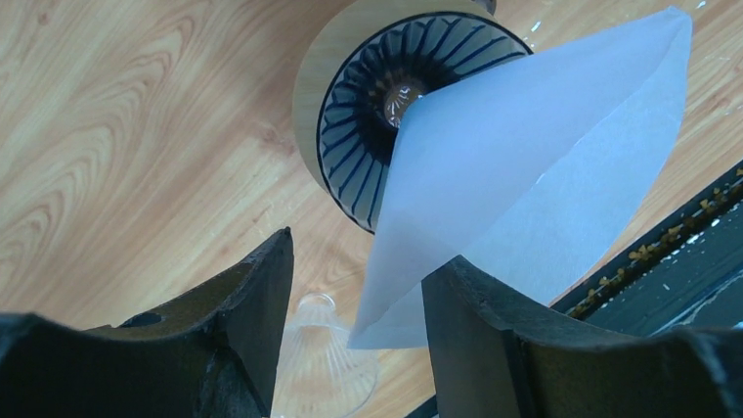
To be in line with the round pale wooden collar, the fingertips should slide 1.8 centimeters right.
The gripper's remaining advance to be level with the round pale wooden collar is 10.9 centimeters.
